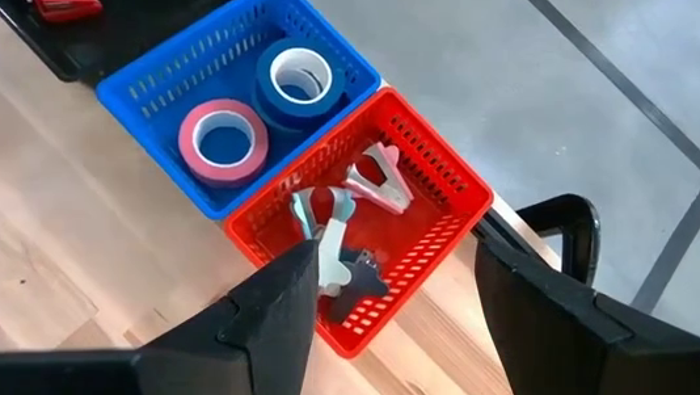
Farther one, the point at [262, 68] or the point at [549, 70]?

point at [549, 70]

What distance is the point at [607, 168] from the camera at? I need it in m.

1.38

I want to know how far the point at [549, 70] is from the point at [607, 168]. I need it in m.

0.39

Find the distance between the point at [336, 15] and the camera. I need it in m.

1.33

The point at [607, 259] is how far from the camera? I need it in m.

1.29

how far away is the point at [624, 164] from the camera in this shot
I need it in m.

1.40

